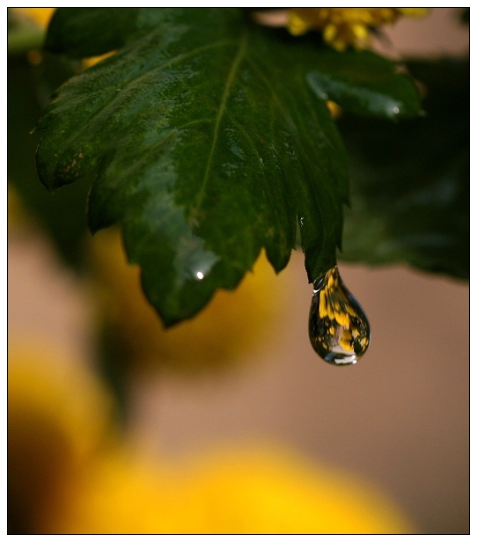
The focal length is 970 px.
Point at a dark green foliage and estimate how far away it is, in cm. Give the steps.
Position in the image: (209, 142)
Edge pixels: (45, 116), (417, 111)
Span in the image = √((417 - 45)² + (116 - 111)²) = 372 px
Physical span ≈ 2.5 cm
Distance = focal length × physical span / span in the image = 970 × 2.5 / 372 = 6.5 cm
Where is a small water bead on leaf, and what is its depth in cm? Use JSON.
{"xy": [337, 321], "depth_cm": 7.3}
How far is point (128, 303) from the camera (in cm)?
10.6
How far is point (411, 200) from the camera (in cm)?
9.5
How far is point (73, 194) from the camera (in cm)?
9.9
